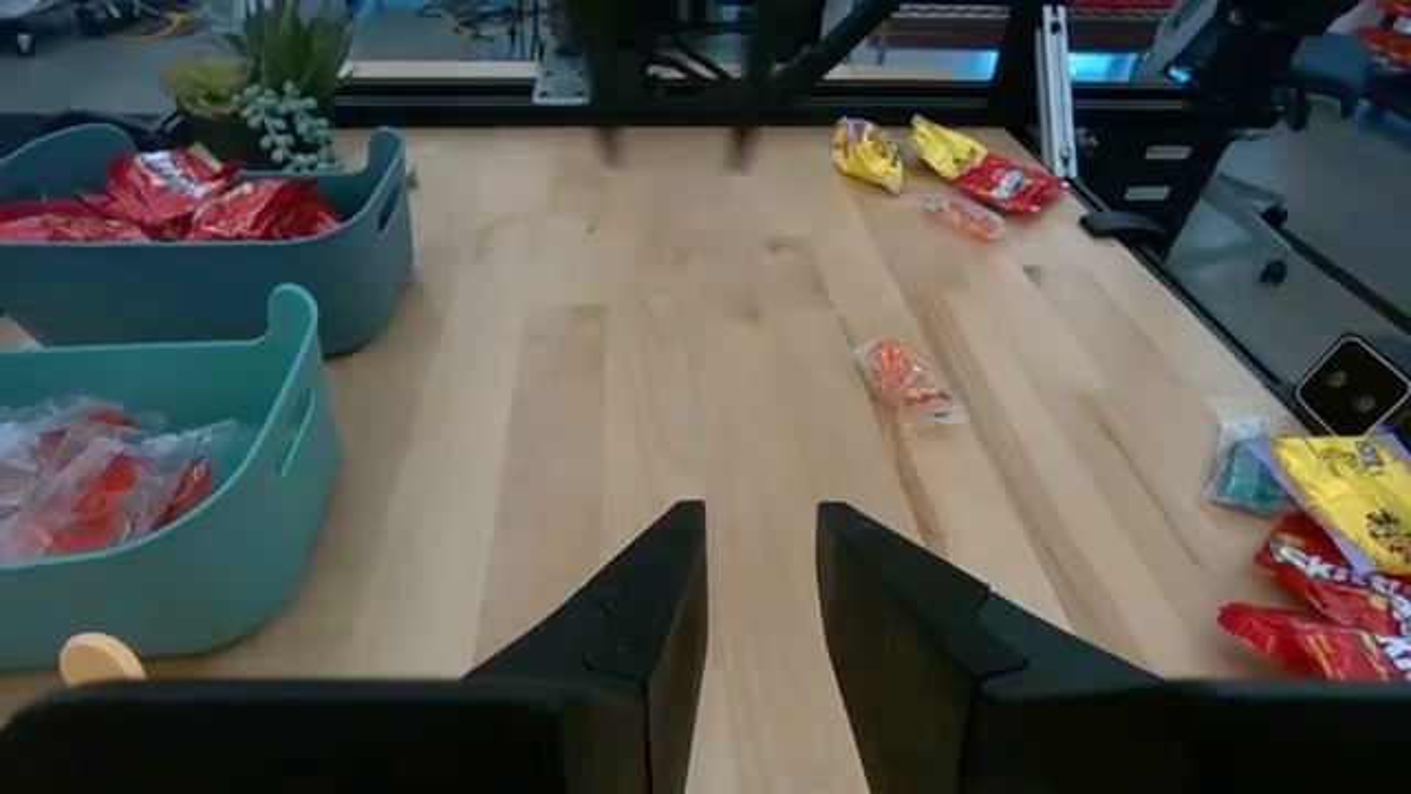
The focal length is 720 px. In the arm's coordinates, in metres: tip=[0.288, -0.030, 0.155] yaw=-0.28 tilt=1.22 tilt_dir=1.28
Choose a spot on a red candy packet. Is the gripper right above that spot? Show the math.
Red candy packet: pixel (1330, 651)
Going straight down, the gripper lands: below the image
Offset right in the image ≈ 0.206 m
Offset up in the image ≈ 0.060 m
Image right, in the arm's axes = (cos(yaw), sin(yaw)) = (cos(-0.28), sin(-0.28)) = (0.961, -0.276)
Image up, in the arm's axes = (-sin(yaw), cos(yaw)) = (0.276, 0.961)
Move = offset right × image right + offset up × image up = 0.206 × (0.961, -0.276) + 0.060 × (0.276, 0.961) = (0.215, 0.001) m
Target = tip + move = (0.288, -0.030) + (0.215, 0.001) = (0.503, -0.029) m
Length of the move = √(0.215² + 0.001²) = 0.215 m
Lined up (within 0.02 m)? 0.215 ≥ 0.02, so no
